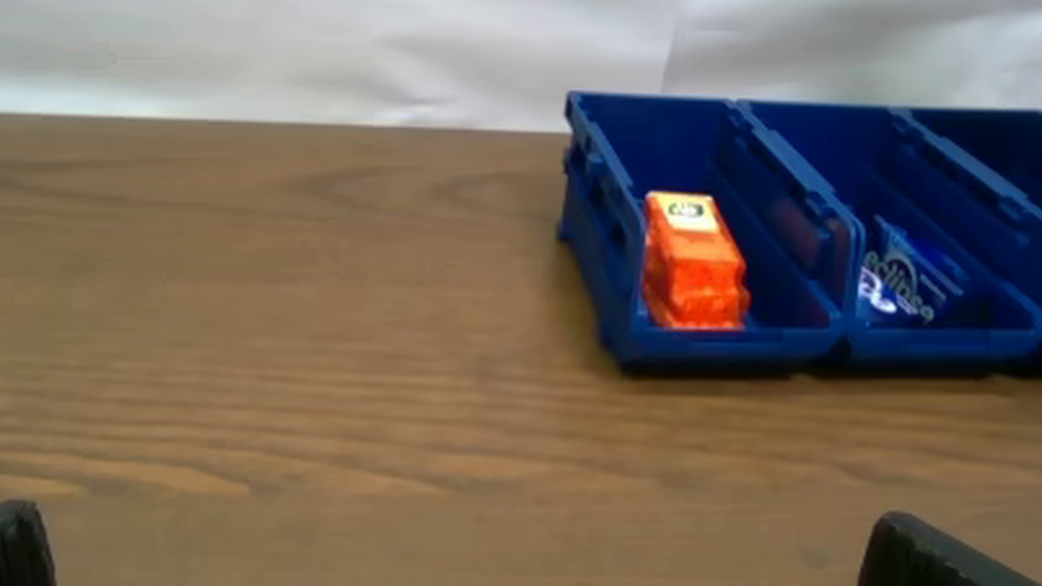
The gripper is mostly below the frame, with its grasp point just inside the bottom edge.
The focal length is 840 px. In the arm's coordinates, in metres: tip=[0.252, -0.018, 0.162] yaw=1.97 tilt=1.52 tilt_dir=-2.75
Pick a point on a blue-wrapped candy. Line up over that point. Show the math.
Blue-wrapped candy: at (900, 283)
Going straight down, the gripper lands: below the picture
Gap right in the picture ≈ 0.227 m
Gap up in the picture ≈ 0.306 m
Picture right, in the arm's axes = (cos(yaw), sin(yaw)) = (cos(1.97), sin(1.97)) = (-0.389, 0.921)
Picture up, in the arm's axes = (-sin(yaw), cos(yaw)) = (-0.921, -0.389)
Move = gap right * picture right + gap up * picture up = 0.227 * (-0.389, 0.921) + 0.306 * (-0.921, -0.389) = (-0.370, 0.090) m
New position = tip + move = (0.252, -0.018) + (-0.370, 0.090) = (-0.118, 0.072) m
Distance to move = sqrt((-0.370)^2 + 0.090^2) = 0.381 m
Lined up before moving (within 0.02 m)? 0.381 >= 0.02, so no
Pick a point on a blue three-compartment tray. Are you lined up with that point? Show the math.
Blue three-compartment tray: at (613, 250)
Going straight down, the gripper lands: below the picture
Gap right in the picture ≈ 0.074 m
Gap up in the picture ≈ 0.280 m
Picture right, in the arm's axes = (cos(yaw), sin(yaw)) = (cos(1.97), sin(1.97)) = (-0.389, 0.921)
Picture up, in the arm's axes = (-sin(yaw), cos(yaw)) = (-0.921, -0.389)
Move = gap right * picture right + gap up * picture up = 0.074 * (-0.389, 0.921) + 0.280 * (-0.921, -0.389) = (-0.287, -0.041) m
New position = tip + move = (0.252, -0.018) + (-0.287, -0.041) = (-0.035, -0.059) m
Distance to move = sqrt((-0.287)^2 + (-0.041)^2) = 0.290 m
Lined up (within 0.02 m)? 0.290 >= 0.02, so no
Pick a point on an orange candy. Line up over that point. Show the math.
Orange candy: at (690, 263)
Going straight down, the gripper lands: below the picture
Gap right in the picture ≈ 0.114 m
Gap up in the picture ≈ 0.289 m
Picture right, in the arm's axes = (cos(yaw), sin(yaw)) = (cos(1.97), sin(1.97)) = (-0.389, 0.921)
Picture up, in the arm's axes = (-sin(yaw), cos(yaw)) = (-0.921, -0.389)
Move = gap right * picture right + gap up * picture up = 0.114 * (-0.389, 0.921) + 0.289 * (-0.921, -0.389) = (-0.311, -0.007) m
New position = tip + move = (0.252, -0.018) + (-0.311, -0.007) = (-0.059, -0.025) m
Distance to move = sqrt((-0.311)^2 + (-0.007)^2) = 0.311 m
Lined up before moving (within 0.02 m)? 0.311 >= 0.02, so no
